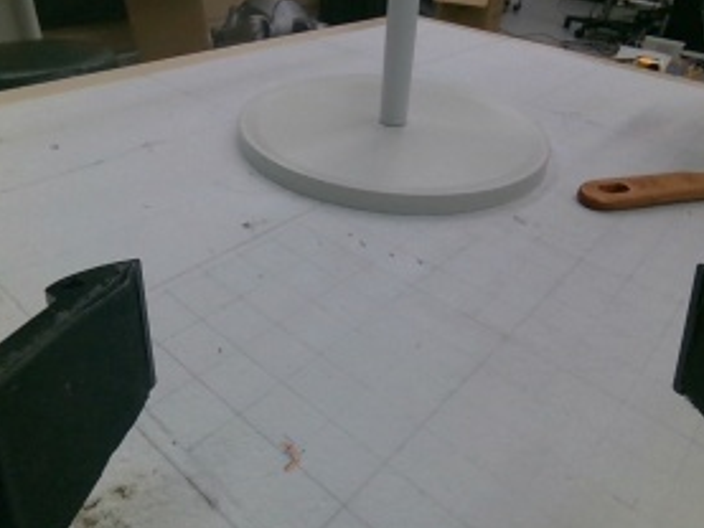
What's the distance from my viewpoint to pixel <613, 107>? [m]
0.487 m
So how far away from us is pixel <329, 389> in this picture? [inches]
7.8 in
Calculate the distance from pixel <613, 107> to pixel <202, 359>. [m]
0.440 m
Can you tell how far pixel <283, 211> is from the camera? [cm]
29.8 cm
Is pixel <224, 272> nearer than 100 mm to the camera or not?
no
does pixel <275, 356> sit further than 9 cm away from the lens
yes
